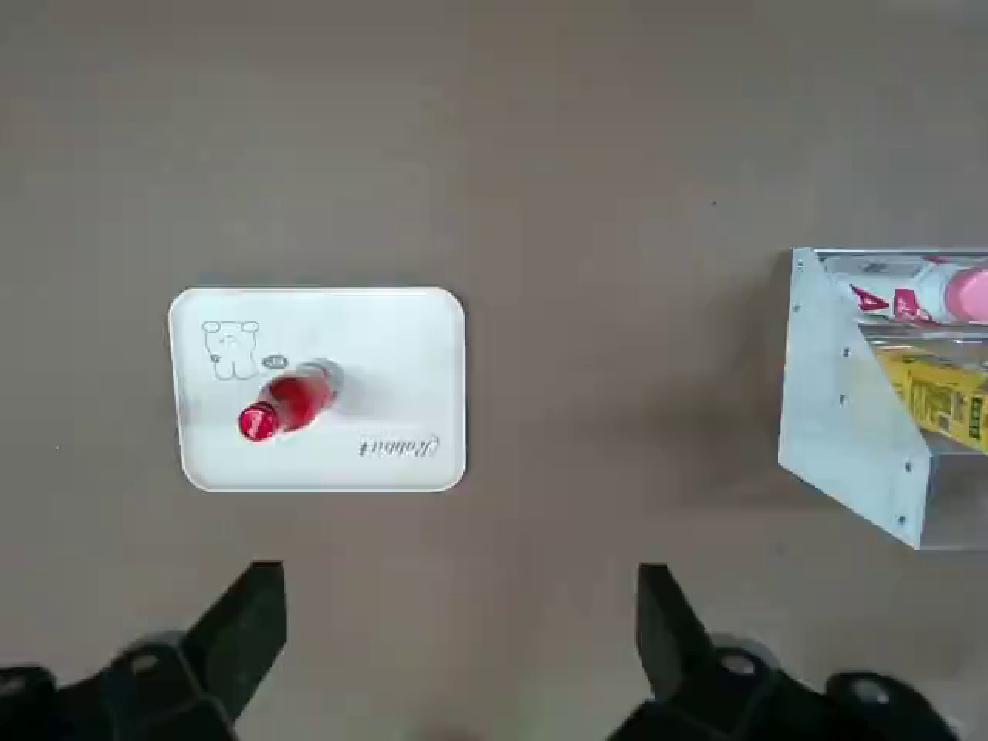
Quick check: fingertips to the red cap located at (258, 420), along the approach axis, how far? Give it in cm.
30.3 cm
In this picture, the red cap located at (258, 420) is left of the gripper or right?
Left
